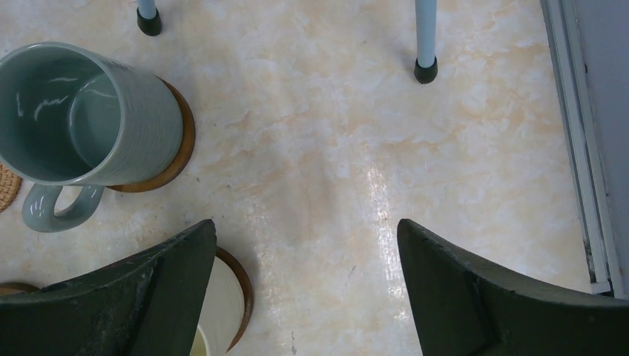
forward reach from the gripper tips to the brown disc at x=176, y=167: 11.3 centimetres
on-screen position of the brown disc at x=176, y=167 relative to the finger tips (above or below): above
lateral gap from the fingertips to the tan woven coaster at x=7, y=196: 27.8 centimetres left
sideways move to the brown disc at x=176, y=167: 12.0 centimetres left
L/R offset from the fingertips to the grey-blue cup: 19.1 centimetres left
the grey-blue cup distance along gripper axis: 13.6 centimetres
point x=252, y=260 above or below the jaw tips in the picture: below
